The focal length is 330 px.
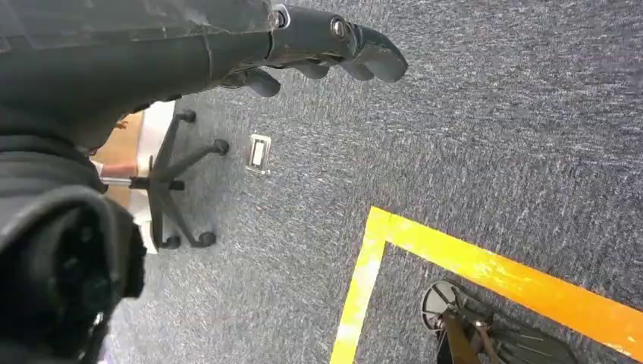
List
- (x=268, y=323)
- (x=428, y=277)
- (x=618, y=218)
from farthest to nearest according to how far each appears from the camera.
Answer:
(x=268, y=323) > (x=428, y=277) > (x=618, y=218)

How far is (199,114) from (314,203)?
17.26 inches

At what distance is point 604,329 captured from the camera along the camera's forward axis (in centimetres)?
36.1

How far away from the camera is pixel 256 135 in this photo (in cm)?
70.2

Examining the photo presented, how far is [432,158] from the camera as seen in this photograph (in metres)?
0.477

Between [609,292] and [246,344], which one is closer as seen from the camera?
[609,292]

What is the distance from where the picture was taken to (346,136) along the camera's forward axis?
565 mm

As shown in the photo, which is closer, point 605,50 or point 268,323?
point 605,50

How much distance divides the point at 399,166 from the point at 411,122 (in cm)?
7.0

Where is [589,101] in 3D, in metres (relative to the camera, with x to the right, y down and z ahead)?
(0.301, -0.094, 0.368)

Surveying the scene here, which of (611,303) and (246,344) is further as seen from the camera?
(246,344)

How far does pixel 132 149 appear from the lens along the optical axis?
0.893 m

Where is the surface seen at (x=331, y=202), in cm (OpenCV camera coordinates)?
(0.8, 3.3, 58.5)

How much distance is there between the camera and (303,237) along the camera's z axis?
2.042ft

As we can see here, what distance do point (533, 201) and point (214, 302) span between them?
2.351 feet

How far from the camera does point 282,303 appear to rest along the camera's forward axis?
2.149 ft

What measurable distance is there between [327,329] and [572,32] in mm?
569

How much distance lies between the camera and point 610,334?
358 millimetres

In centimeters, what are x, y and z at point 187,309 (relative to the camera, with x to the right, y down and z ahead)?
(-37.5, 33.9, 86.8)

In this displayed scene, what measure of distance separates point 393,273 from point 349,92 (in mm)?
310

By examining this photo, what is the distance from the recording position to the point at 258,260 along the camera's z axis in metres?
0.699

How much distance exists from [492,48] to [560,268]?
0.958 ft

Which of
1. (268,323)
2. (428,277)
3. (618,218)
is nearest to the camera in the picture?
(618,218)
